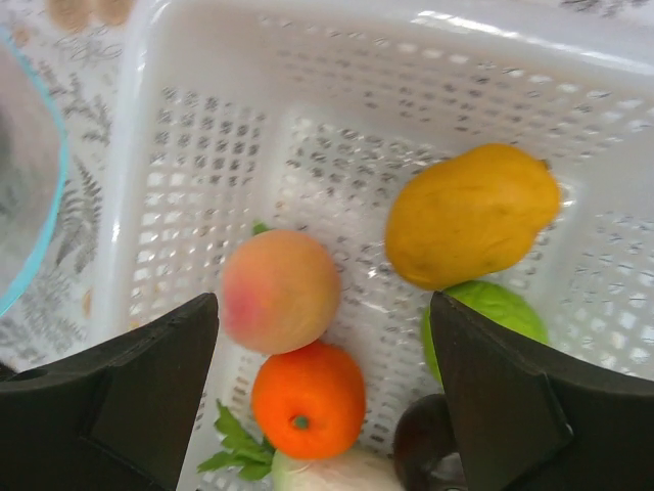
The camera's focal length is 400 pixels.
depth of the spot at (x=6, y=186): 34.4 cm.
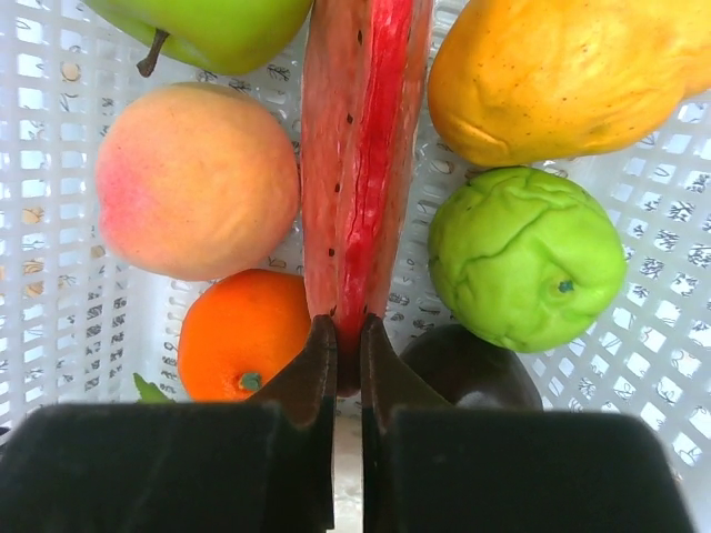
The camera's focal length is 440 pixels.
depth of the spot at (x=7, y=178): 14.7 cm.
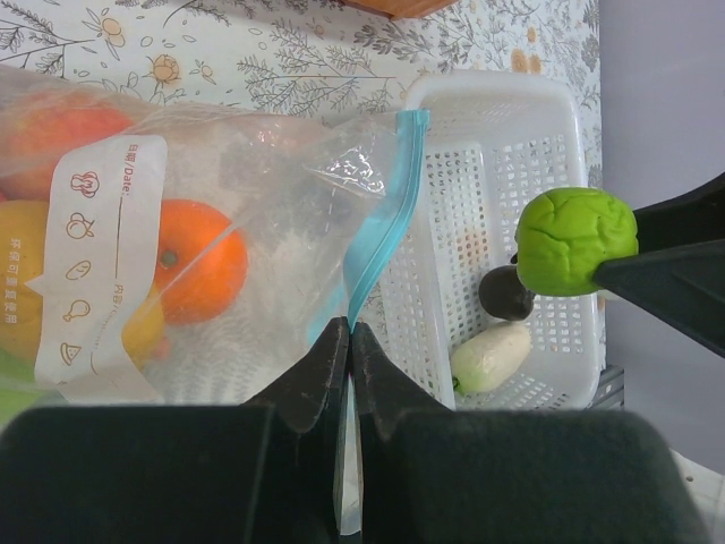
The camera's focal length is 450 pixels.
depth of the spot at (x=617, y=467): 3.1 cm.
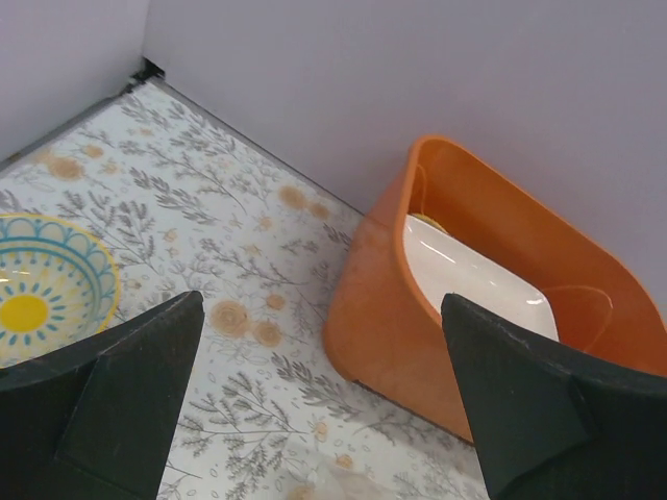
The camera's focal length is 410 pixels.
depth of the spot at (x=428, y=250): 47.9 cm.
